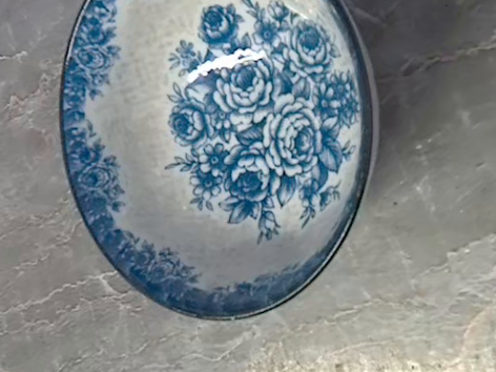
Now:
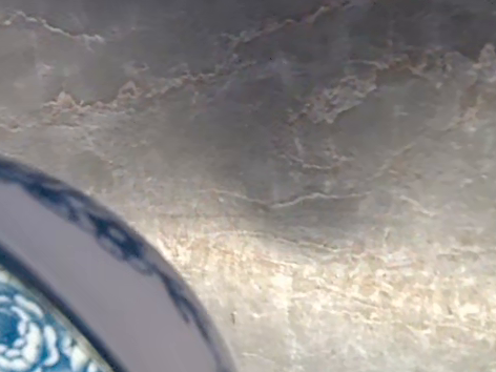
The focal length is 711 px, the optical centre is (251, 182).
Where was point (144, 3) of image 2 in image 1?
[42, 21]
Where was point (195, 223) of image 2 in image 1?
hidden
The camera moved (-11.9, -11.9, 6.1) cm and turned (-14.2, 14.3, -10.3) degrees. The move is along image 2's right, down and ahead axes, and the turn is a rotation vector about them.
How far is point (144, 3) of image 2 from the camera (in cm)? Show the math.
Same point in image 1: (42, 21)
Lens distortion: small, but non-square pixels can throw off triangulation
Estimated depth ~ 20.6 cm
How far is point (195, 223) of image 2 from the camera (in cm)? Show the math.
Same point in image 1: hidden, so can't triangulate
Estimated depth ~ 21.8 cm
